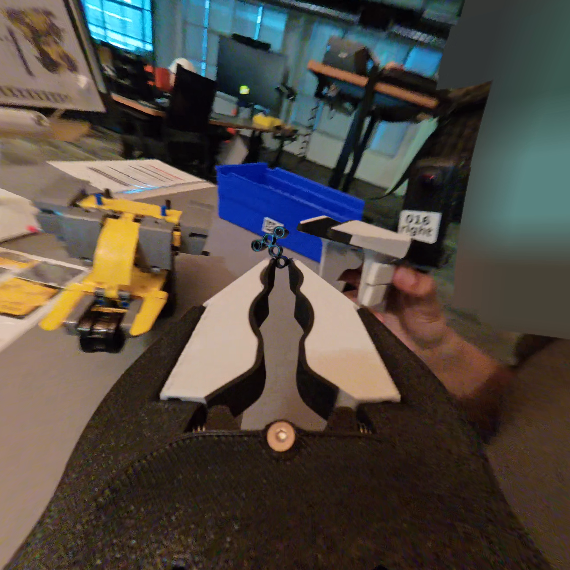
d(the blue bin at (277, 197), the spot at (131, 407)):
42.8 cm.
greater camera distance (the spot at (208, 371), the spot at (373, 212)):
The spot at (373, 212).
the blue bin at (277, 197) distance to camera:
44.2 cm.
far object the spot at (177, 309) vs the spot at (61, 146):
The spot at (61, 146).
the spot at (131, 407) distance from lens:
6.1 cm.
